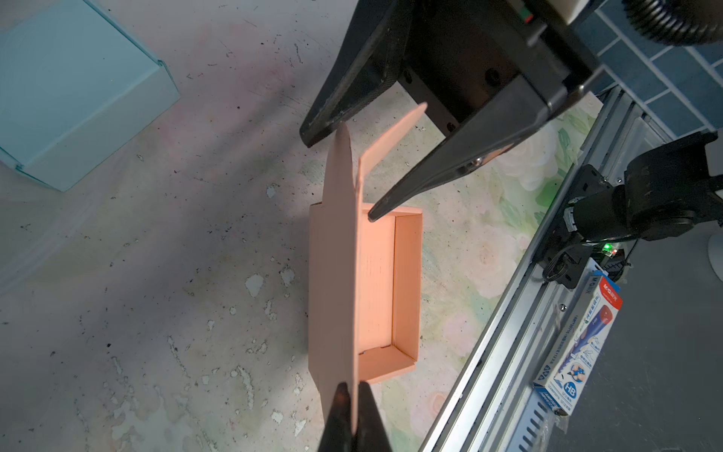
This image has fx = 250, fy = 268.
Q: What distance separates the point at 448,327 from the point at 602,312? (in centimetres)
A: 23 cm
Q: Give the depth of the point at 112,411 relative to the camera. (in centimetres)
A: 23 cm
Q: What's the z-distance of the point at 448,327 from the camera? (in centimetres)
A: 32 cm
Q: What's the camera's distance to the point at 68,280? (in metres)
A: 0.24 m
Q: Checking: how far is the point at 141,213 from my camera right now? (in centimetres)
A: 26 cm
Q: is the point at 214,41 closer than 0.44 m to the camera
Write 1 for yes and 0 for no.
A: 1
